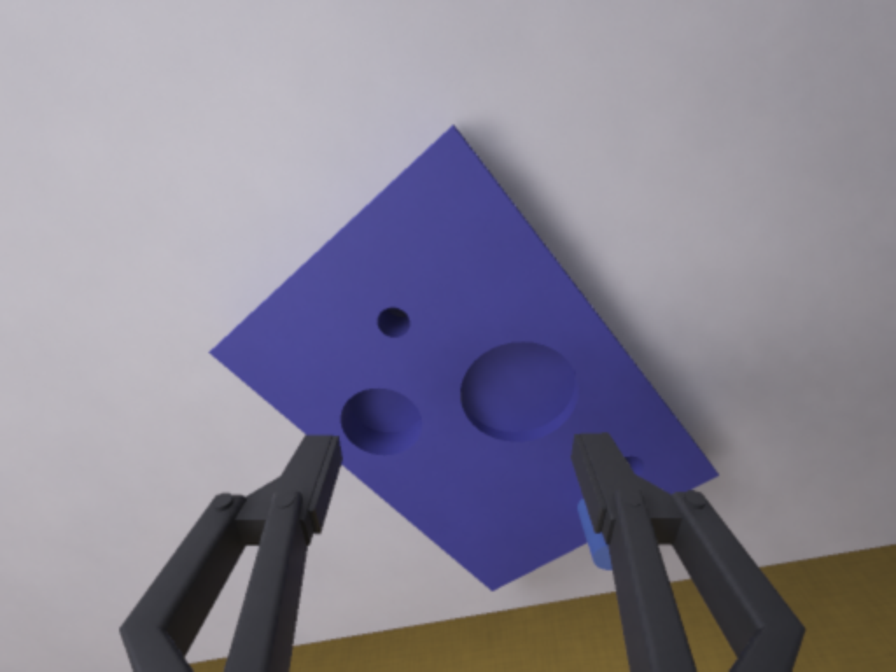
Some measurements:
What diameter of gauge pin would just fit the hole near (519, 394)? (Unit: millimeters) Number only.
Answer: 51
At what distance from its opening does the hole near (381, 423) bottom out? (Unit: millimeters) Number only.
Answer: 17
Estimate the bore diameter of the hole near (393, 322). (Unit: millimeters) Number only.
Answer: 13
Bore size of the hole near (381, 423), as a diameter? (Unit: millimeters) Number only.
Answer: 37
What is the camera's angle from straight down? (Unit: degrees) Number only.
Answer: 26
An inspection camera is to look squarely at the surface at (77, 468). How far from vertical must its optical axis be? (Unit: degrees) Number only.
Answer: 0
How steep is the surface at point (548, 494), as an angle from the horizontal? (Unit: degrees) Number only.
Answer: 0
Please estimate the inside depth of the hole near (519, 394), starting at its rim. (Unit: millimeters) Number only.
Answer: 7
